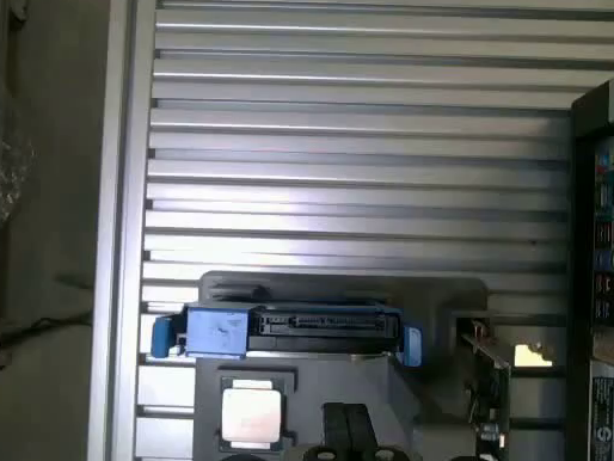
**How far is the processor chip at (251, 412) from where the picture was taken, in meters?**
Roughly 0.335 meters.

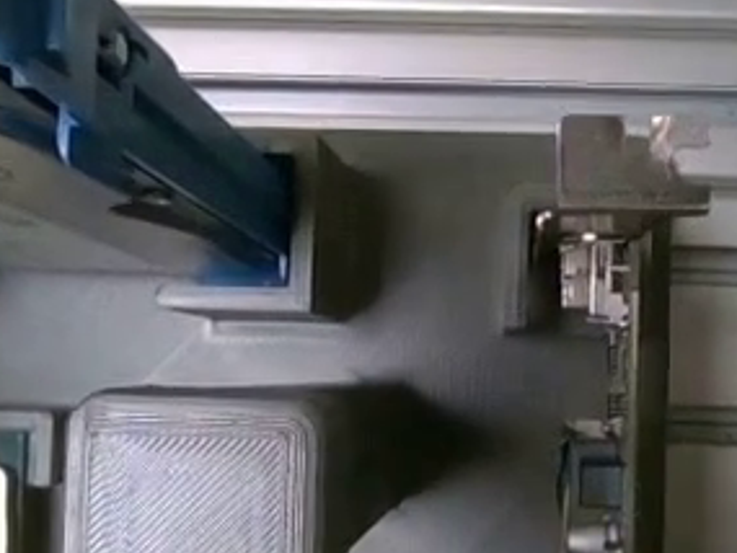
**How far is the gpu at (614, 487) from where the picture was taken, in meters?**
Roughly 0.175 meters.

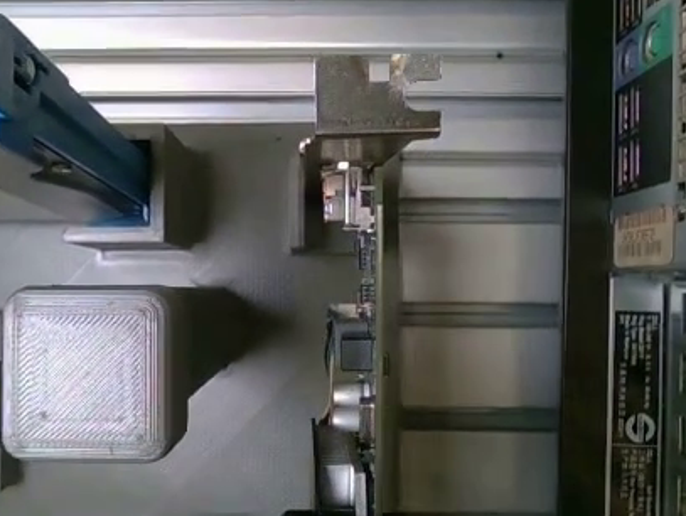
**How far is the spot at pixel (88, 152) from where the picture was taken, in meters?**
Roughly 0.156 meters.

